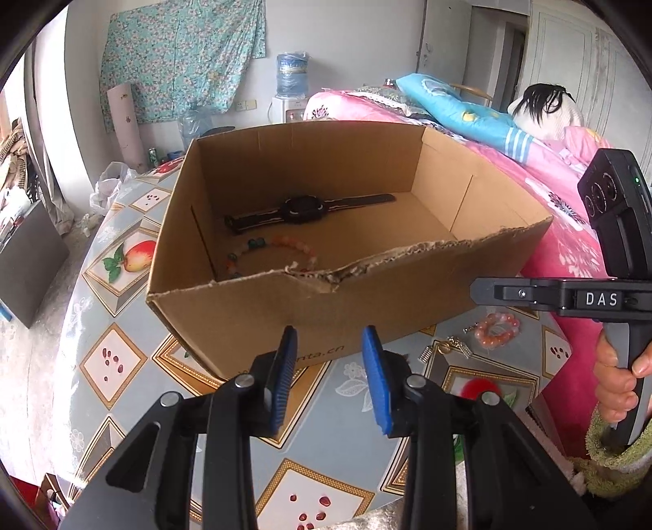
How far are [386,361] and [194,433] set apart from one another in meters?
0.072

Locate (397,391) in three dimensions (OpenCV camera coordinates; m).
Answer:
(0.023, 0.038, 0.073)

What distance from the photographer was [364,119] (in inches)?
24.30

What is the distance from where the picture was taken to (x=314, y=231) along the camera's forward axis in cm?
27.6

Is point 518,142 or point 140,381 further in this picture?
point 518,142

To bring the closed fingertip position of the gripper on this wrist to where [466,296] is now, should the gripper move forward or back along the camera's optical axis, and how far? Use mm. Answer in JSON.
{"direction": "forward", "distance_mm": 44}

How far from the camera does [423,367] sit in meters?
0.181

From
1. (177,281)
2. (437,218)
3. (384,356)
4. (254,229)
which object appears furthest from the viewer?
(437,218)

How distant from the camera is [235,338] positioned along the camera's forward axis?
0.116m

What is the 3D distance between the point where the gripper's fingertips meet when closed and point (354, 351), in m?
0.058

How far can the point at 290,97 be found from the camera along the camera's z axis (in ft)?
5.026

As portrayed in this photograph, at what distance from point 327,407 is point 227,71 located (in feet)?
6.997

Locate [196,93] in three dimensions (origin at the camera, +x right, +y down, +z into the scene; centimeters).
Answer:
(-98.3, -136.6, 133.3)

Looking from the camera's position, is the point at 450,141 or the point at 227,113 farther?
the point at 227,113

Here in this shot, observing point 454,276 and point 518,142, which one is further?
point 518,142

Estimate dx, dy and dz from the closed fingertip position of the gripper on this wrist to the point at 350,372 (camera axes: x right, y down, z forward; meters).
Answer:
(0.018, 0.039, 0.048)

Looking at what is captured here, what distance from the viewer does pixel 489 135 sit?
20.33 inches

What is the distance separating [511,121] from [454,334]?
4.294ft

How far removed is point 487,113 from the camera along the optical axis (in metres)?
0.785

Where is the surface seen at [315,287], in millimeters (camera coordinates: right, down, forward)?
(-5, 5, 103)

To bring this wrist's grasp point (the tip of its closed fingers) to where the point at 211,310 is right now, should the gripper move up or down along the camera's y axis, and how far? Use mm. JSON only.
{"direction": "up", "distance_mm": 20}

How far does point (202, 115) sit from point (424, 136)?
1825 millimetres

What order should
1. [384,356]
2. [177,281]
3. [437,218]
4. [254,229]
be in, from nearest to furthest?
[384,356]
[177,281]
[254,229]
[437,218]

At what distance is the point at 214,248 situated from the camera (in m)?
0.237

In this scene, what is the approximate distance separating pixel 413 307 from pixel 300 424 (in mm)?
110

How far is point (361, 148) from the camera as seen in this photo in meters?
0.286

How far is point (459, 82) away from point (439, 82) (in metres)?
2.201
